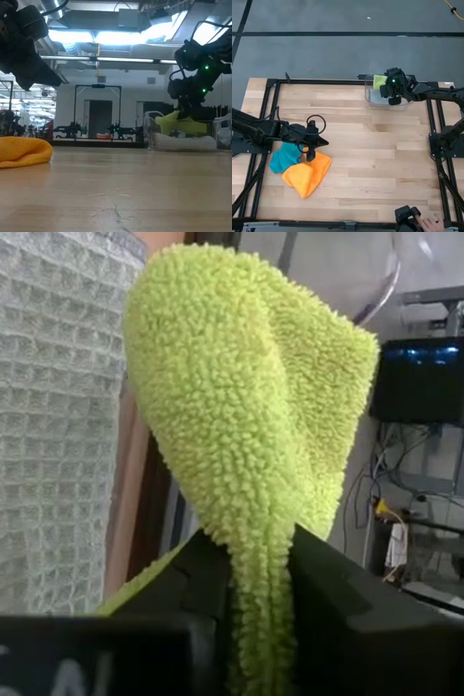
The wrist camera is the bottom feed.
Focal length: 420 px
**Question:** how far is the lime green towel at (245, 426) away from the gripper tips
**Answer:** About 3.5 centimeters.

